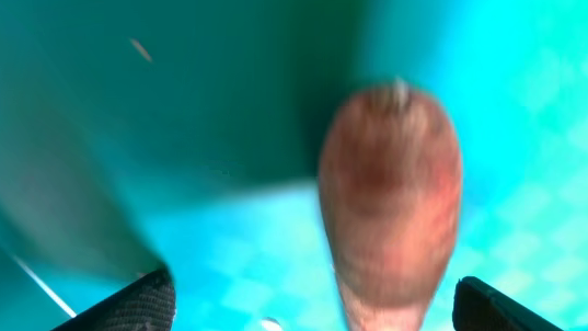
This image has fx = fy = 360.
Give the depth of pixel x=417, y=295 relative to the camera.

87 mm.

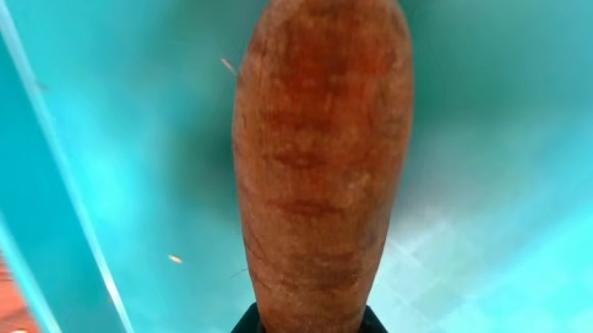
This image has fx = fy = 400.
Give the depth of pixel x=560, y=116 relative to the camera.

86 mm.

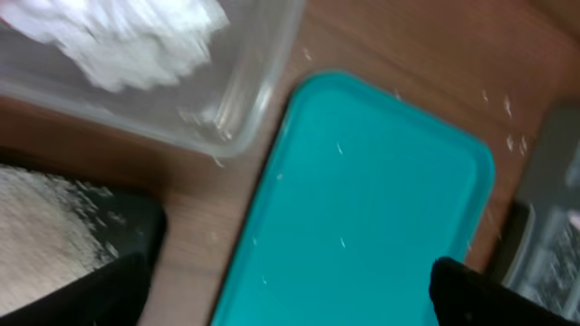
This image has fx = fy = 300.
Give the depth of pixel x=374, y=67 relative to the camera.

333 mm.

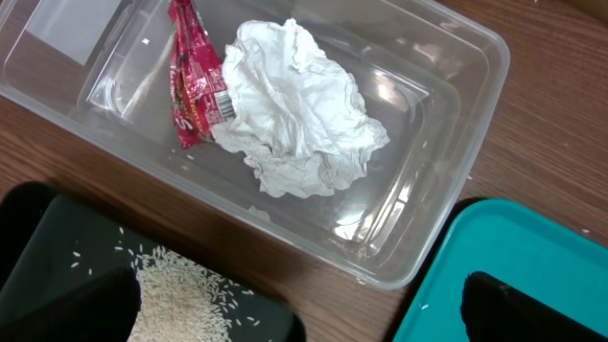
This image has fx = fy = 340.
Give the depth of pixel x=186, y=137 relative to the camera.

294 mm.

